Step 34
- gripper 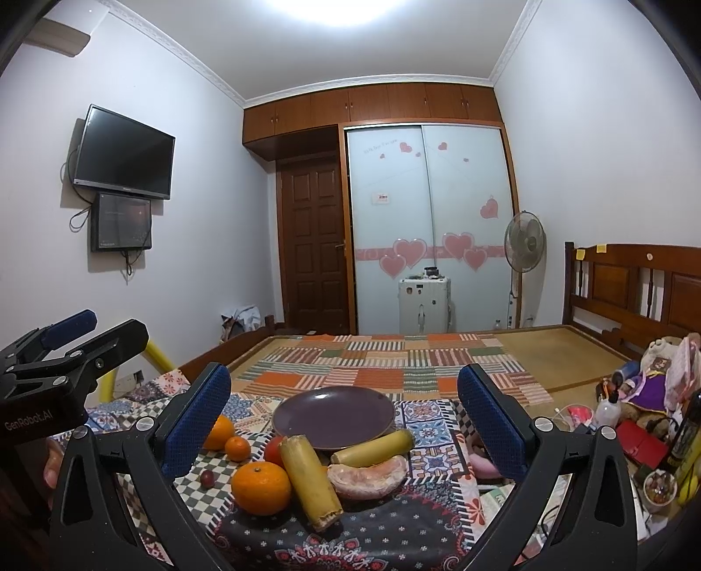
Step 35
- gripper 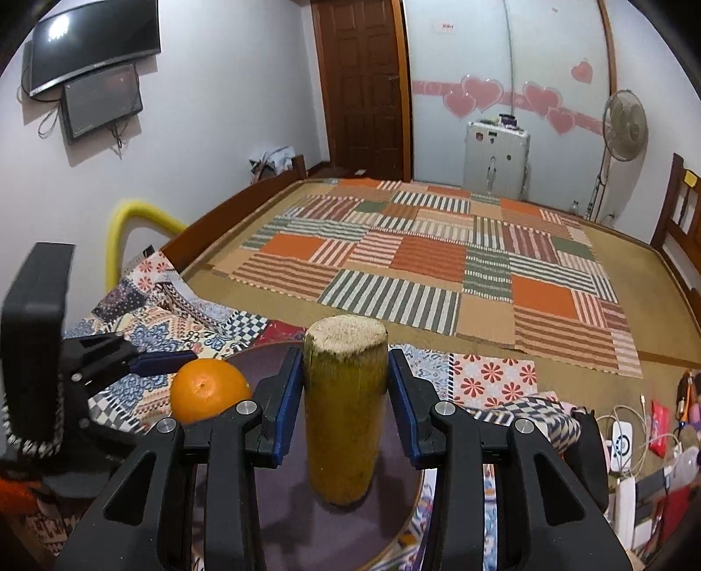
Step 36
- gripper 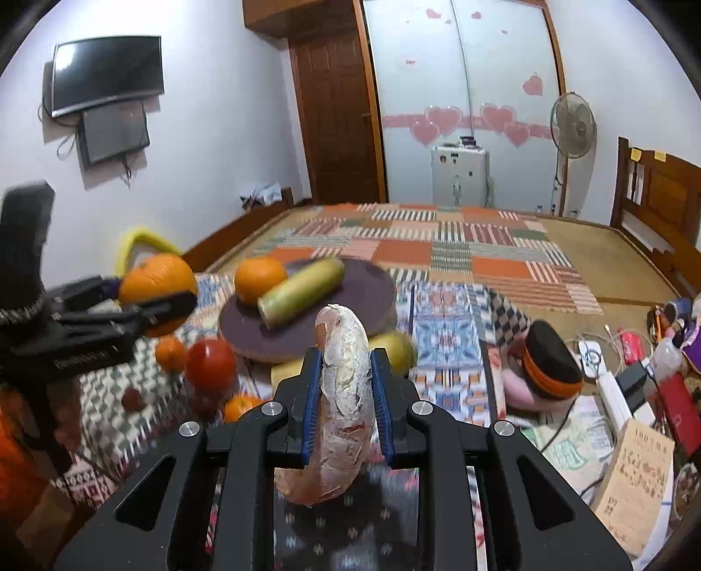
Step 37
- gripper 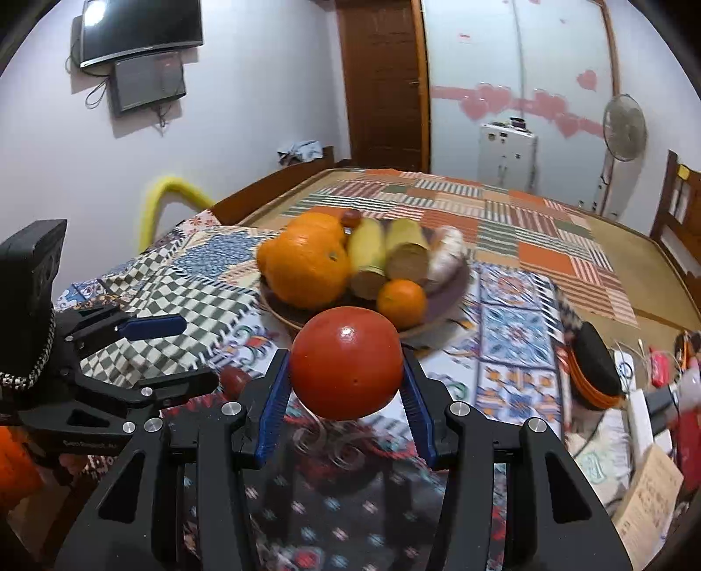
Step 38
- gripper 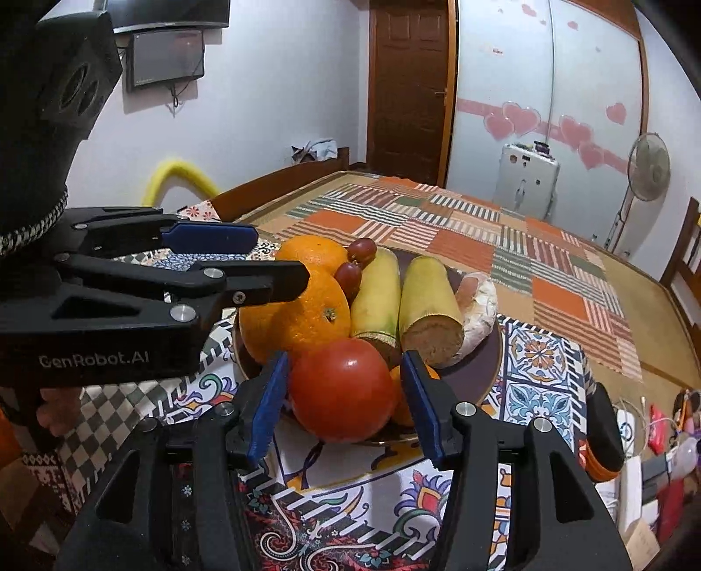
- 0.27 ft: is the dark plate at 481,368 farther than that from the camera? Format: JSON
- {"estimate": true}
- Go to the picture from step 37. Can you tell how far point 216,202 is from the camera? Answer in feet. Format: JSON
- {"estimate_ft": 4.8}
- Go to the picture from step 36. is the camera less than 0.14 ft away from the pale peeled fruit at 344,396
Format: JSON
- {"estimate": false}
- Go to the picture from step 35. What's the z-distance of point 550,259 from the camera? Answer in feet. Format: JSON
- {"estimate_ft": 2.0}
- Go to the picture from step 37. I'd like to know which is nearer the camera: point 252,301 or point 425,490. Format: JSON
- {"estimate": "point 425,490"}
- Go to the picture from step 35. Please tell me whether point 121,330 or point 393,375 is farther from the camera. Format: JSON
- {"estimate": "point 121,330"}
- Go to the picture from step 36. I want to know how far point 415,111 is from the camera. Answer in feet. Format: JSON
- {"estimate_ft": 5.4}
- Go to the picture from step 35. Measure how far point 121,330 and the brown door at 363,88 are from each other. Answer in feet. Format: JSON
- {"estimate_ft": 8.5}
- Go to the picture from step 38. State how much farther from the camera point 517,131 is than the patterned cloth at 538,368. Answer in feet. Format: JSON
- {"estimate_ft": 3.8}
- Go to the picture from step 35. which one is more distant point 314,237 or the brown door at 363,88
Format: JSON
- {"estimate": "brown door at 363,88"}
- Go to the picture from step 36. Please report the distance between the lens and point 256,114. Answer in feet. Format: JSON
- {"estimate_ft": 6.3}
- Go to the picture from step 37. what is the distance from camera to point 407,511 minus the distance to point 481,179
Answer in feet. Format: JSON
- {"estimate_ft": -4.5}
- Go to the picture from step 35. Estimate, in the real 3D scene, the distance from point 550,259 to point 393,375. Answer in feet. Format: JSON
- {"estimate_ft": 2.6}
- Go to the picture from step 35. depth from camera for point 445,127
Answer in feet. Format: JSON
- {"estimate_ft": 4.9}
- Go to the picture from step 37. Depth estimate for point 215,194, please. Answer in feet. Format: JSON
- {"estimate_ft": 4.7}
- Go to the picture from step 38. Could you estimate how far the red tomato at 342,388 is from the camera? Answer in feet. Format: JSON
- {"estimate_ft": 0.3}
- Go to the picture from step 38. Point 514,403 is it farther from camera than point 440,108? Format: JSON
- {"estimate": false}
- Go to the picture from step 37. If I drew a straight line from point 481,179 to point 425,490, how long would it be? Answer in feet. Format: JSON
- {"estimate_ft": 5.9}
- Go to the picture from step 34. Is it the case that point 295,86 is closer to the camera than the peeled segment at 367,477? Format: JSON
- {"estimate": false}
